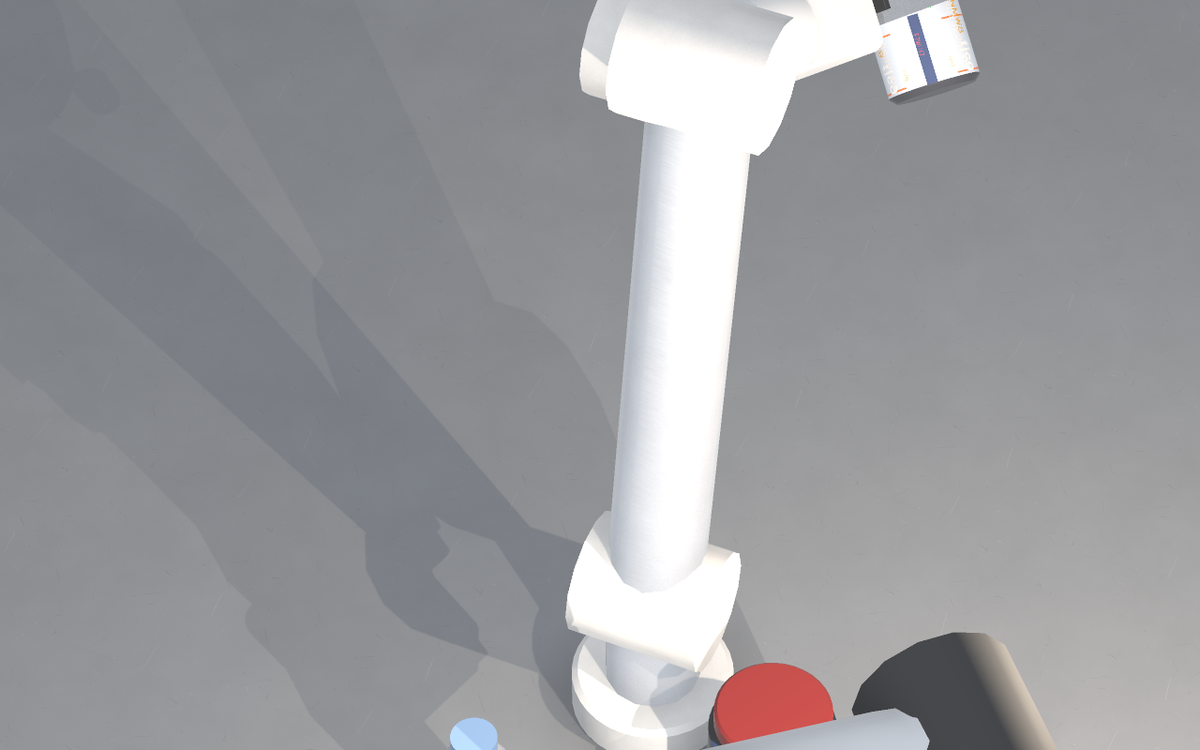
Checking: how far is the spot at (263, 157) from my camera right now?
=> Close to 2.91m.
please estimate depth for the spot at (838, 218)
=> The spot at (838, 218) sits about 2.86m away.
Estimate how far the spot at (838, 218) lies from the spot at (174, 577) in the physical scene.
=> It's about 0.58m.
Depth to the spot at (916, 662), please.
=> It's 1.89m away.
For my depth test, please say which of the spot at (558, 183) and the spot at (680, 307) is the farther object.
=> Farther: the spot at (558, 183)
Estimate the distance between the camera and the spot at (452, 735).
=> It's 2.42m away.
